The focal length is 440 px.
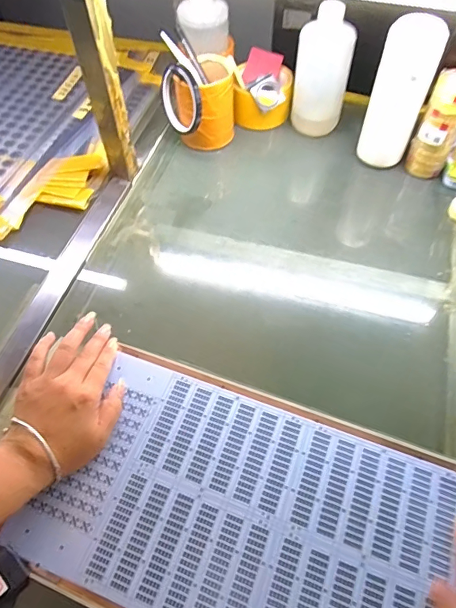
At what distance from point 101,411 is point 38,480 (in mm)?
77

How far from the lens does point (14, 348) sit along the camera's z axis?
1.588 ft

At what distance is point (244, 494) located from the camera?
0.405m

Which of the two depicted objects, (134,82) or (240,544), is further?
(134,82)

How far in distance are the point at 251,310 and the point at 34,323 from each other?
9.77 inches

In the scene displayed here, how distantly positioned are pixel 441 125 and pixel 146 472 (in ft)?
1.739

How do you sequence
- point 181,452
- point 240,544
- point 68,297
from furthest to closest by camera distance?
point 68,297, point 181,452, point 240,544

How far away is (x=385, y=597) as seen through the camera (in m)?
0.363

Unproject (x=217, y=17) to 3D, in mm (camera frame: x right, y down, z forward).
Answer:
(-14, -404, 627)

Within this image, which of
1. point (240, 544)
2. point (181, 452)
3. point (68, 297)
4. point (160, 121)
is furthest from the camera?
point (160, 121)

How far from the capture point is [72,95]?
71.8 cm

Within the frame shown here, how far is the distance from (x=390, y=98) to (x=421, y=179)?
0.428ft

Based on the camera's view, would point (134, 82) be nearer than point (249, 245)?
No

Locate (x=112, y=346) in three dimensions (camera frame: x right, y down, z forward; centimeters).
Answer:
(-12.5, 4.6, 47.9)

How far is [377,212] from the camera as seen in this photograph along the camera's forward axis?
0.722 meters

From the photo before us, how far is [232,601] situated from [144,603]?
0.072m

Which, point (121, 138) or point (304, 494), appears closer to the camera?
point (304, 494)

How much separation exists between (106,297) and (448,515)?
41.4cm

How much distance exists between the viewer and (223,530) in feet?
1.279

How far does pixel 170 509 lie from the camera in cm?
40.0

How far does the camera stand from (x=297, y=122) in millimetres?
675

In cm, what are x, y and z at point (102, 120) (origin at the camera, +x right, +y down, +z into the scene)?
(-15.6, -22.8, 55.1)

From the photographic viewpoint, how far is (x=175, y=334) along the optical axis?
52.1cm
